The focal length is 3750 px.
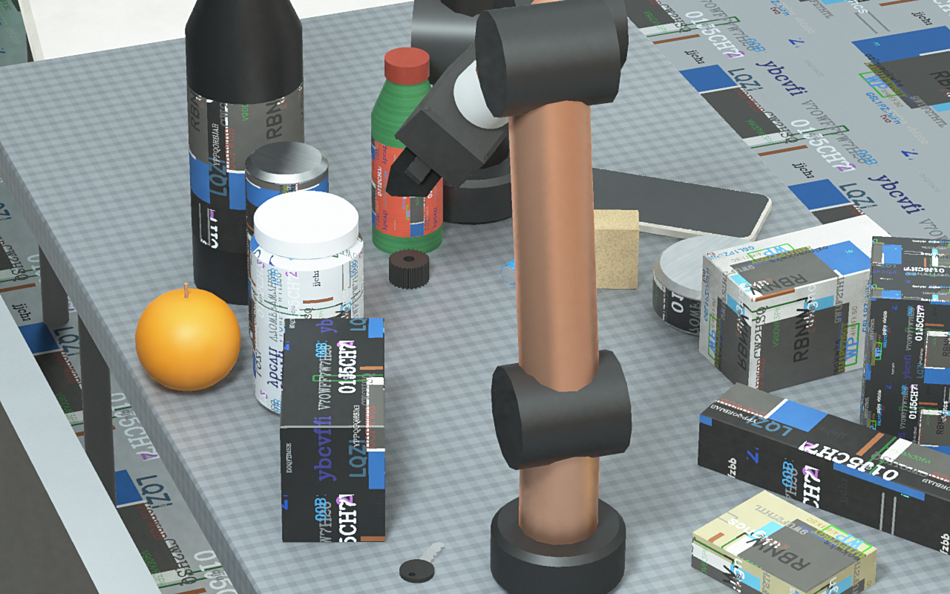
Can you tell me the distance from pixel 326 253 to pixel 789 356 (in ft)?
1.019

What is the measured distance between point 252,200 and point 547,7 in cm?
36.8

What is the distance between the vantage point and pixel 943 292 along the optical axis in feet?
7.394

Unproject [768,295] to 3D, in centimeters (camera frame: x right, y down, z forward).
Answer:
(18.5, -0.1, 235.8)

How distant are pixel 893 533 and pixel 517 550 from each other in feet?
0.786

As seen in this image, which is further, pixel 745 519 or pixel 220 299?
pixel 220 299

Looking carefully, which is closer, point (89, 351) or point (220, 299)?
point (220, 299)

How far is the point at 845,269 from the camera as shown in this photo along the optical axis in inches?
93.93

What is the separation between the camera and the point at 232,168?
95.86 inches

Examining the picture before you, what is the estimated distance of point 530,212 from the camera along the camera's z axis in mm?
2101

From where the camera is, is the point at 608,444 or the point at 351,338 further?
the point at 351,338

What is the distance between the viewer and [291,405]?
2223 mm

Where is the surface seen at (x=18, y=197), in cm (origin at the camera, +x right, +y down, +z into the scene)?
(-32.3, -7.1, 265.0)

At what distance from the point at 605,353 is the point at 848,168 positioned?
2168 mm

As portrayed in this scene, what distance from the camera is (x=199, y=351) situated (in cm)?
235.6

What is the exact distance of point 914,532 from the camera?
2.246 metres

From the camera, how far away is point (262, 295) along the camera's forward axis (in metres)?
2.325
